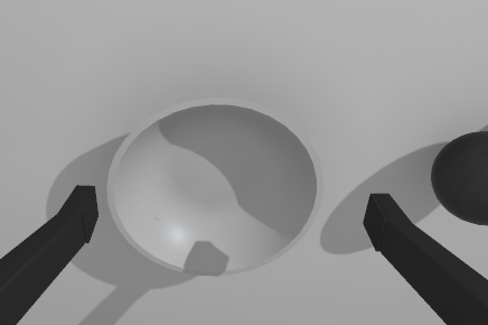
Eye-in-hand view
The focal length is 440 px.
The horizontal offset in the image from the tool tip to the ball seen at 487,178 is 4in right.
Depth-wise, along the approach, the ball seen at 487,178 lies in front of the fingers by 1in.
